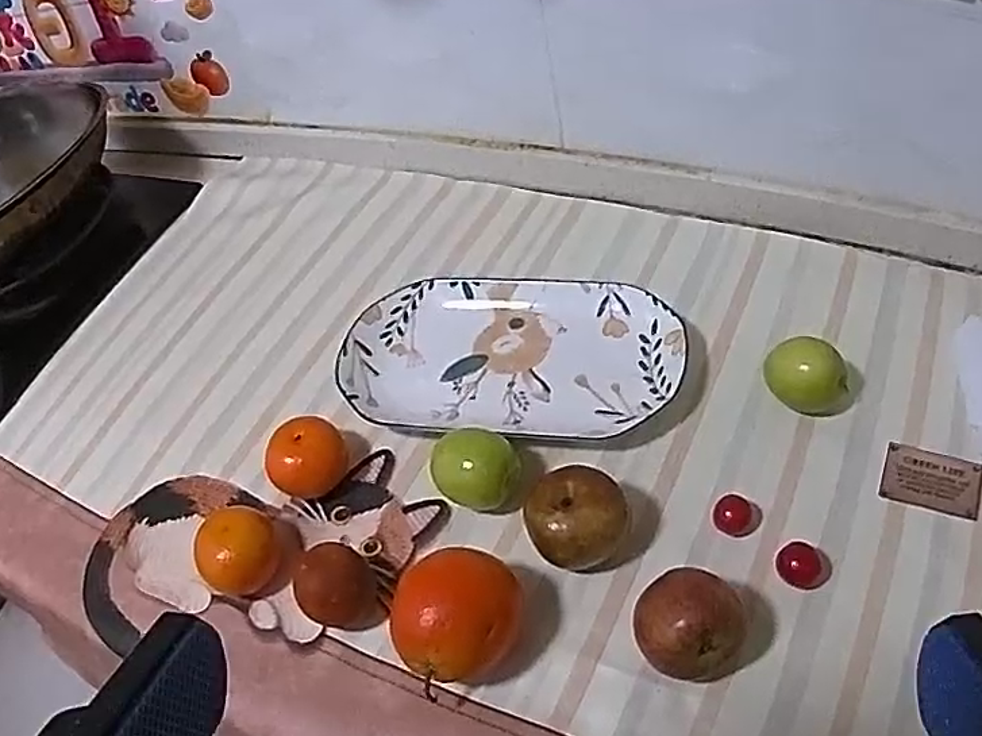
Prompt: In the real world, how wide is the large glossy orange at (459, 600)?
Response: 7.6 cm

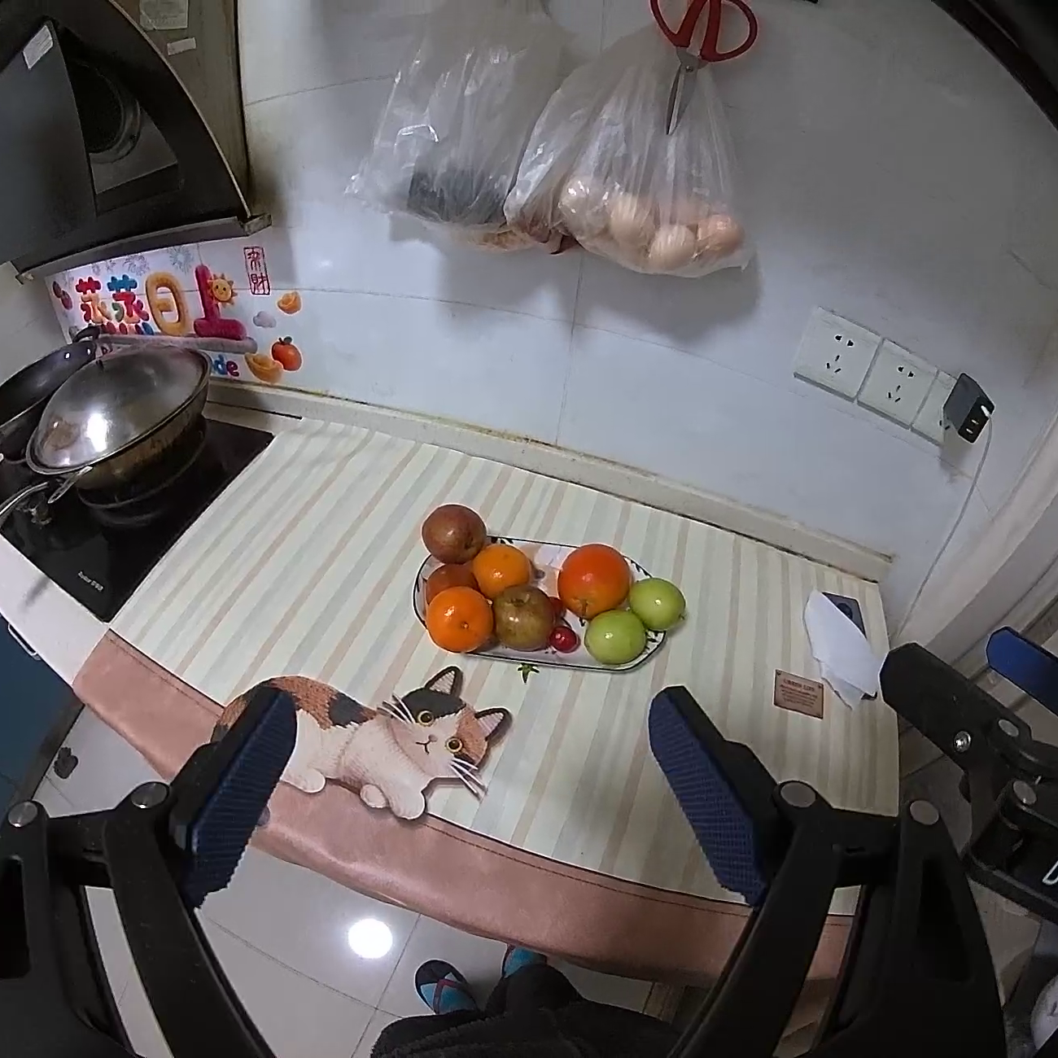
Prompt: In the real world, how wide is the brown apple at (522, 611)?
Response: 5.8 cm

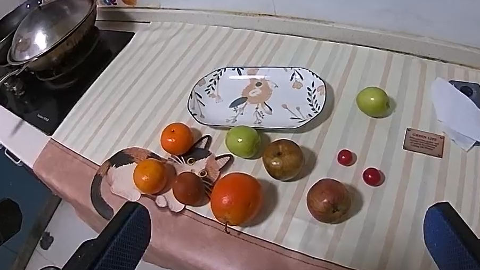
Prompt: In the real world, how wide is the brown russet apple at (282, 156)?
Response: 6.4 cm

